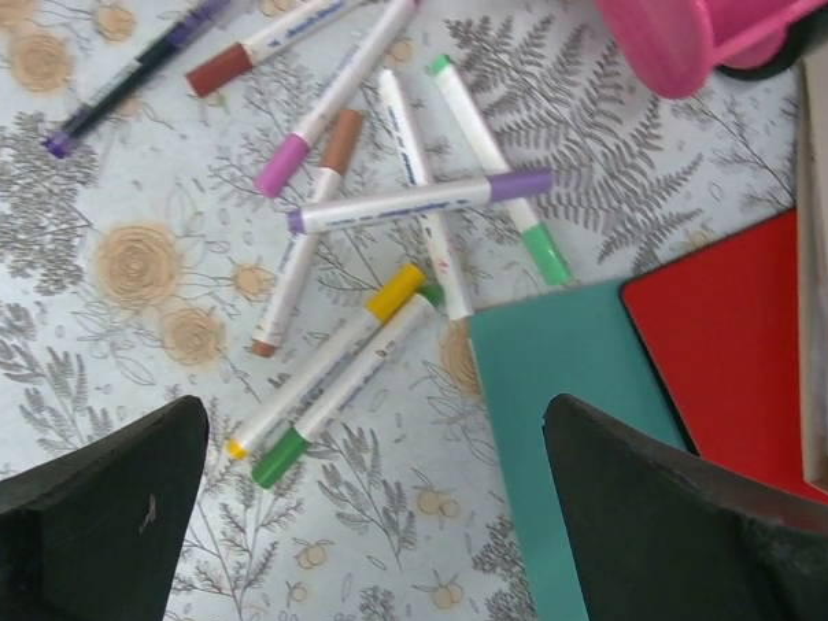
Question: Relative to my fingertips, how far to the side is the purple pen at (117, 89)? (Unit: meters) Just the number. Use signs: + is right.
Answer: -0.120

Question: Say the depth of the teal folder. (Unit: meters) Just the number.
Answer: 0.289

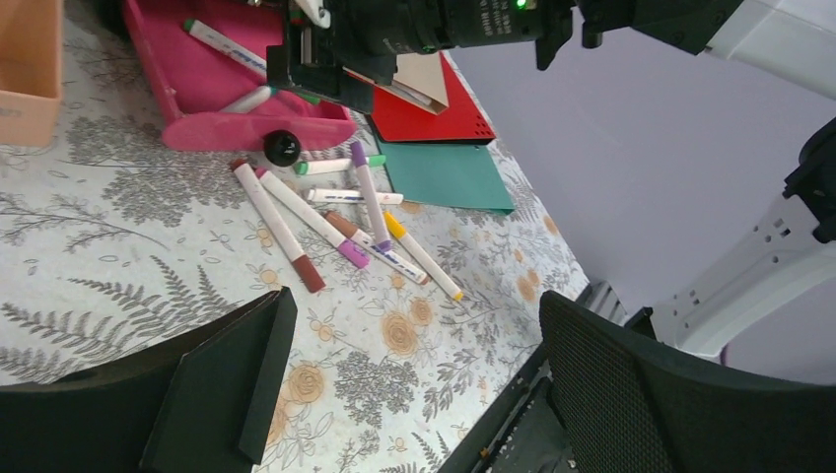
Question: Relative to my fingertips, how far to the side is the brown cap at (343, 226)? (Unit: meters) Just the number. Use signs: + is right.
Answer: -0.067

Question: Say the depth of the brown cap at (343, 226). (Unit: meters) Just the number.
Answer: 0.383

